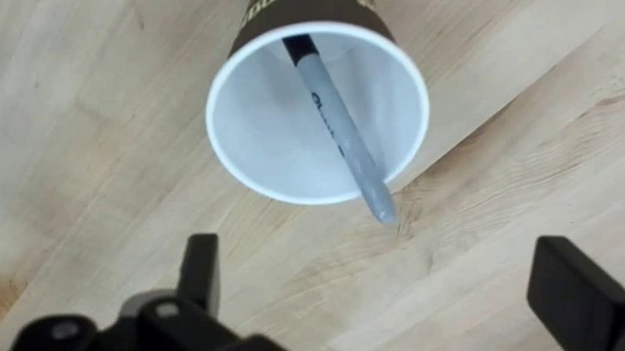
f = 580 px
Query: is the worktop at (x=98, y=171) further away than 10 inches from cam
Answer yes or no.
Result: Yes
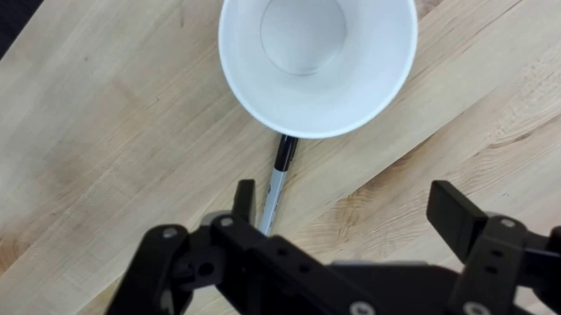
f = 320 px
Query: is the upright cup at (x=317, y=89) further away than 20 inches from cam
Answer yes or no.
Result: No
